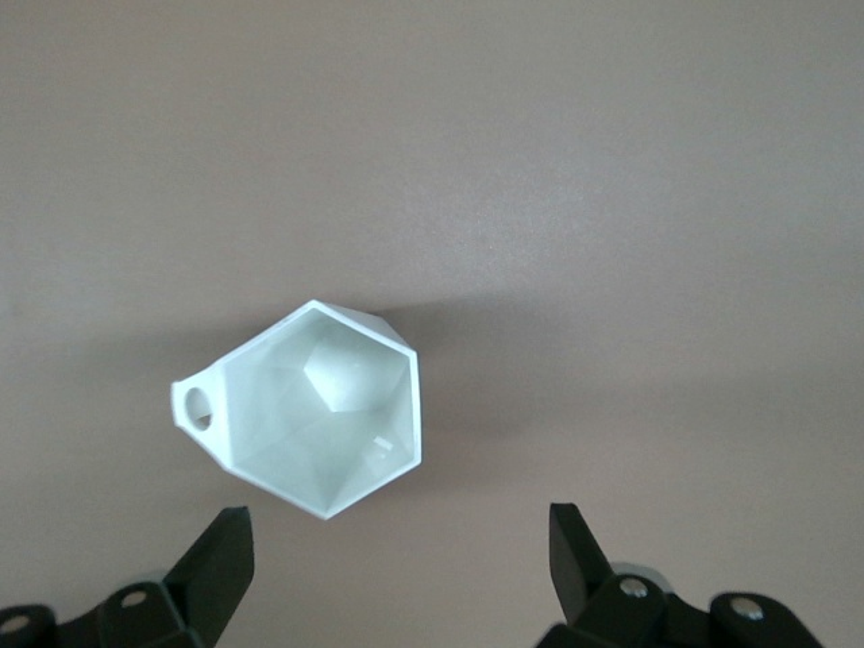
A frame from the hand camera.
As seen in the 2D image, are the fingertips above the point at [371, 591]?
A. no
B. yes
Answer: B. yes
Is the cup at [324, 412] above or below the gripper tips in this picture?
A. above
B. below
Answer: A. above
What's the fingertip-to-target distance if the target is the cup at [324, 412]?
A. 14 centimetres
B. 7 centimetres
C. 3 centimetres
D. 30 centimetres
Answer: A. 14 centimetres
